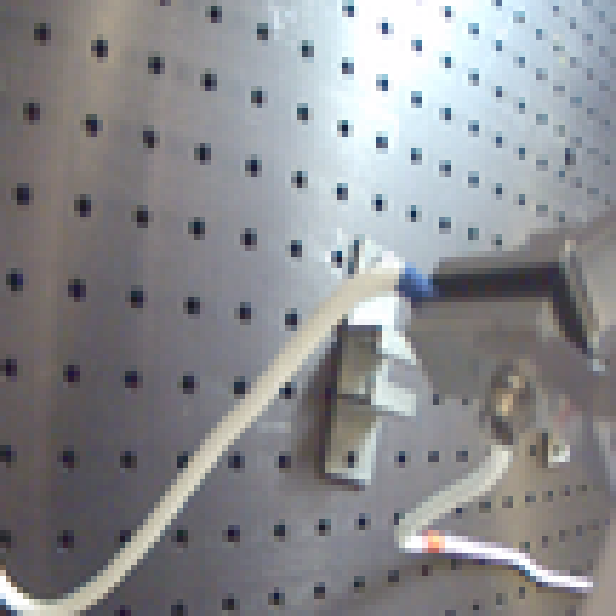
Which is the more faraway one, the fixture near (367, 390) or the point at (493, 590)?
The point at (493, 590).
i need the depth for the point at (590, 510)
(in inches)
16.9 inches.
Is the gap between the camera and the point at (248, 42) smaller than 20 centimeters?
No.
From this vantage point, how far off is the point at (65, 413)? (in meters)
0.216 meters.
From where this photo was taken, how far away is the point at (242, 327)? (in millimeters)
260 millimeters.
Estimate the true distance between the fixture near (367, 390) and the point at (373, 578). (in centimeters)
8.4 centimeters.
